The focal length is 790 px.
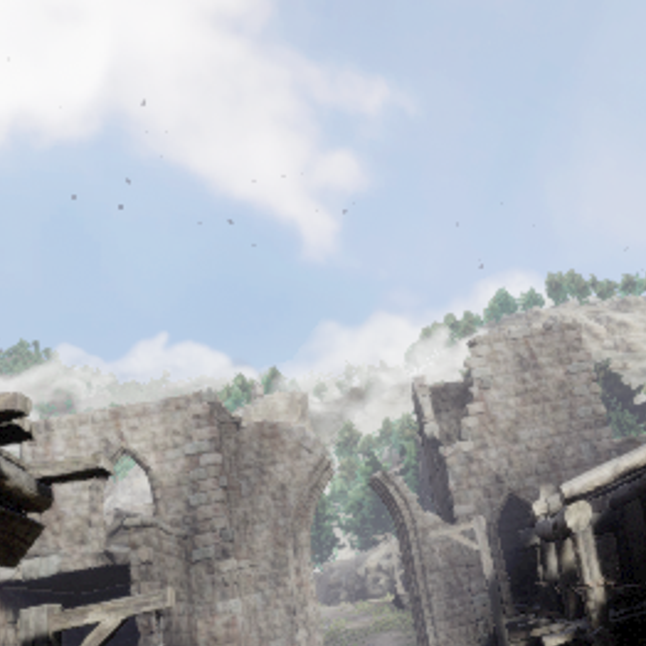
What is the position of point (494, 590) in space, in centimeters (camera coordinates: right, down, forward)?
(465, 716, 2034)

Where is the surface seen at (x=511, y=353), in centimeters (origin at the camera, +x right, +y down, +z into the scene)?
(695, 115, 2774)

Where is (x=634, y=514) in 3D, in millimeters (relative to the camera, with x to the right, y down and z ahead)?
(7445, 4580, 17537)

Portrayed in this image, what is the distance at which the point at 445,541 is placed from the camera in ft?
84.0

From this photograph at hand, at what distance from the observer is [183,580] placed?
80.3ft

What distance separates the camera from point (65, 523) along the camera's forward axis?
26446 mm

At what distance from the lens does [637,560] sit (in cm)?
1777

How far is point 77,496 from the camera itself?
2671cm

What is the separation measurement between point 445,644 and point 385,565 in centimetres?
3966

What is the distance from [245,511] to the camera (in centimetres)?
2644

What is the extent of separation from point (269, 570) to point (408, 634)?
43.4 ft

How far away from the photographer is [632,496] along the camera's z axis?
680 inches

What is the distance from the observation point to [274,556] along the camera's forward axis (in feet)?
84.9

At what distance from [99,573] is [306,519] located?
6626 mm

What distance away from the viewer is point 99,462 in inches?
302
